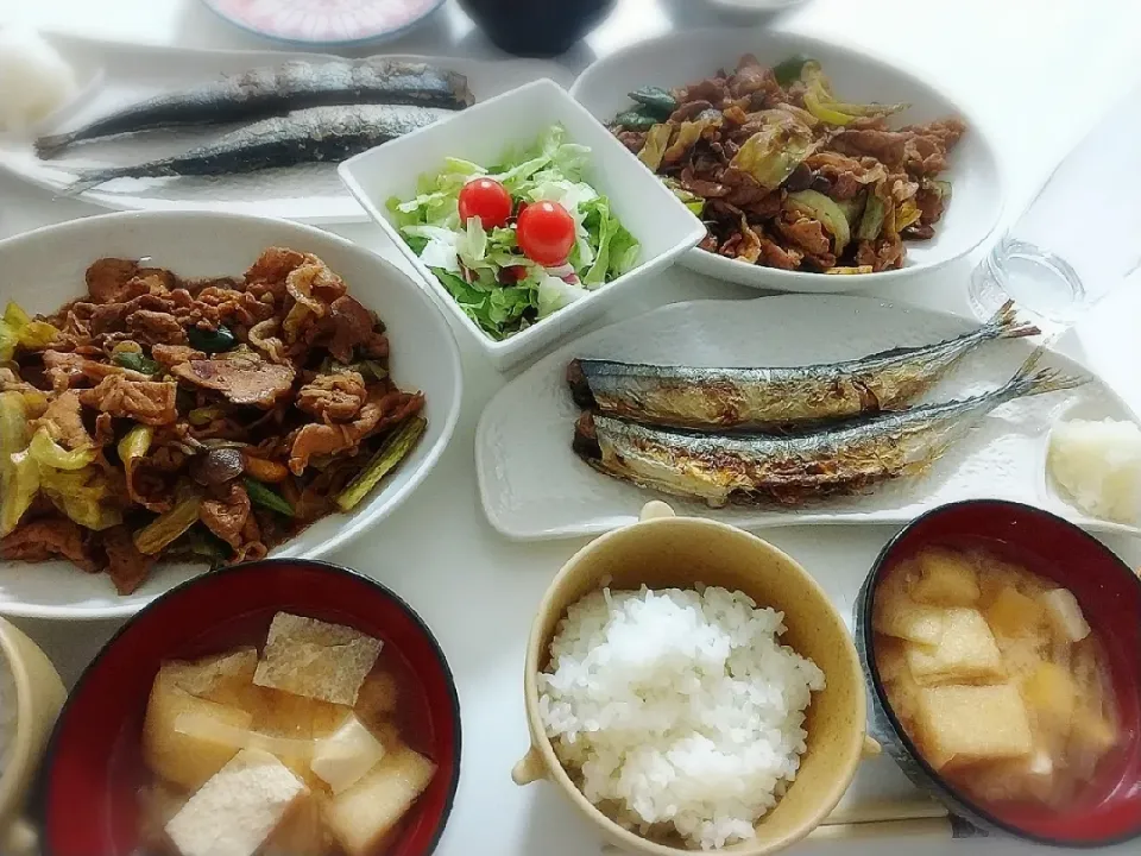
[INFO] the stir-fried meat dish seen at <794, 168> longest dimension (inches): 6.1
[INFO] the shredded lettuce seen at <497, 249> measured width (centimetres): 9.0
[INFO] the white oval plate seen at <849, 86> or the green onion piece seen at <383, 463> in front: green onion piece
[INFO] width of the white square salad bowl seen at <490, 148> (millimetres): 118
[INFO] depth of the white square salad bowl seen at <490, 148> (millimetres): 579
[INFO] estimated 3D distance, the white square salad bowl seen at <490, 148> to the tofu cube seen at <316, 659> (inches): 9.9
